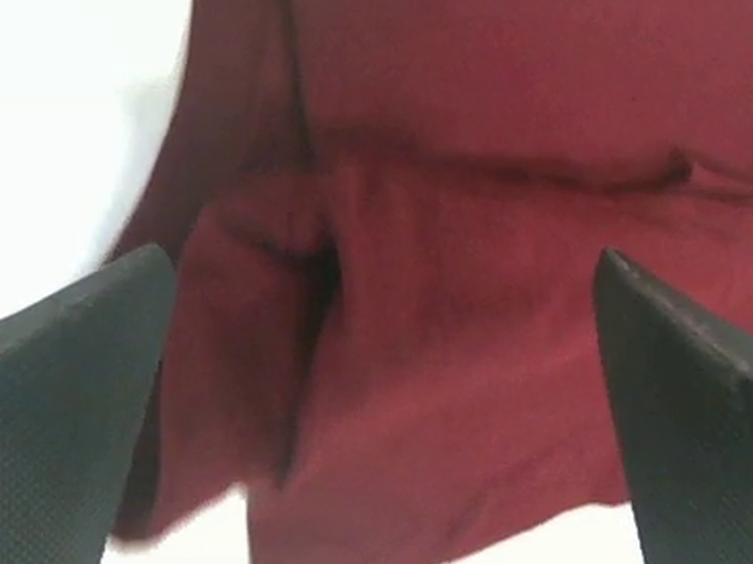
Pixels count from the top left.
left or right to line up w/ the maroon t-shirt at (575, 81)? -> Right
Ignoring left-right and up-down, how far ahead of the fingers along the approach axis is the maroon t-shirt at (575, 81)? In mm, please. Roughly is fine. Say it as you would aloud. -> Eighty-eight millimetres
